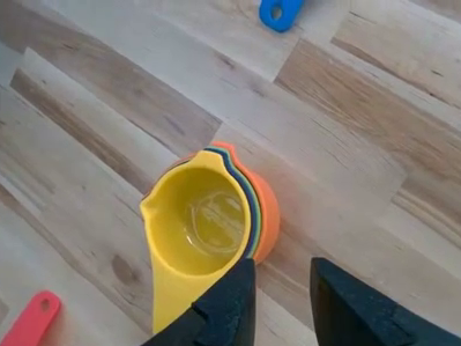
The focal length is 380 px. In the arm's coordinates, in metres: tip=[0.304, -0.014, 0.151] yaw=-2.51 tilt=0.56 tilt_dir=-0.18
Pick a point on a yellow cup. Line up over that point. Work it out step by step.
Yellow cup: at (209, 206)
Where the gripper would land: (359, 245)
Error right in the picture ≈ -0.102 m
Error up in the picture ≈ 0.026 m
Picture right, in the arm's axes = (cos(yaw), sin(yaw)) = (cos(-2.51), sin(-2.51)) = (-0.807, -0.590)
Picture up, in the arm's axes = (-sin(yaw), cos(yaw)) = (0.590, -0.807)
Move = error right * picture right + error up * picture up = -0.102 * (-0.807, -0.590) + 0.026 * (0.590, -0.807) = (0.098, 0.039) m
New position = tip + move = (0.304, -0.014) + (0.098, 0.039) = (0.402, 0.025) m
Length of the move = sqrt(0.098^2 + 0.039^2) = 0.105 m
Lined up already (within 0.02 m)? 0.105 >= 0.02, so no
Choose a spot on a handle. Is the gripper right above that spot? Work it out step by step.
Handle: at (29, 329)
Where the gripper would land: (359, 245)
Error right in the picture ≈ -0.287 m
Error up in the picture ≈ -0.084 m
Picture right, in the arm's axes = (cos(yaw), sin(yaw)) = (cos(-2.51), sin(-2.51)) = (-0.807, -0.590)
Picture up, in the arm's axes = (-sin(yaw), cos(yaw)) = (0.590, -0.807)
Move = error right * picture right + error up * picture up = -0.287 * (-0.807, -0.590) + (-0.084) * (0.590, -0.807) = (0.182, 0.237) m
New position = tip + move = (0.304, -0.014) + (0.182, 0.237) = (0.486, 0.223) m
Length of the move = sqrt(0.182^2 + 0.237^2) = 0.299 m
Lined up (within 0.02 m)? 0.299 >= 0.02, so no
